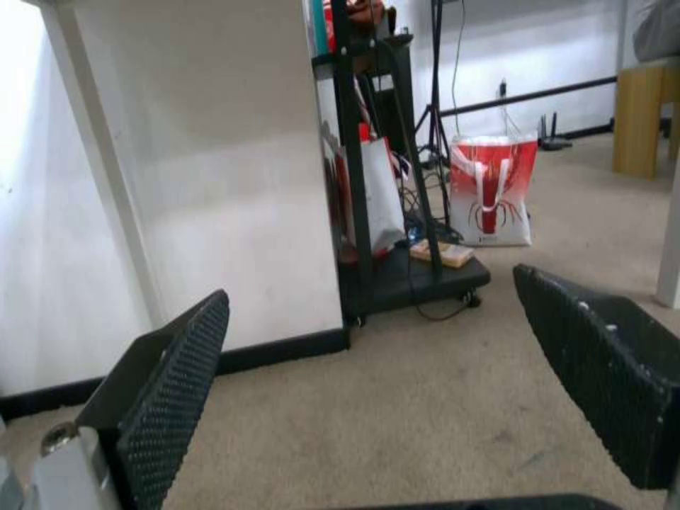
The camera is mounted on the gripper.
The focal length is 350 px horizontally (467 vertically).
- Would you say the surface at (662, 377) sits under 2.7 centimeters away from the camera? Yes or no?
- no
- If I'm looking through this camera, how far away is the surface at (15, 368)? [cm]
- 87.7 centimeters
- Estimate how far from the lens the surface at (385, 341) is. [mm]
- 916 millimeters
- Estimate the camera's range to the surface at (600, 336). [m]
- 0.078 meters
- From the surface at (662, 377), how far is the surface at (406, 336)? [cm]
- 87.6 centimeters
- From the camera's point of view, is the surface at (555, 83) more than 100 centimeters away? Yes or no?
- yes
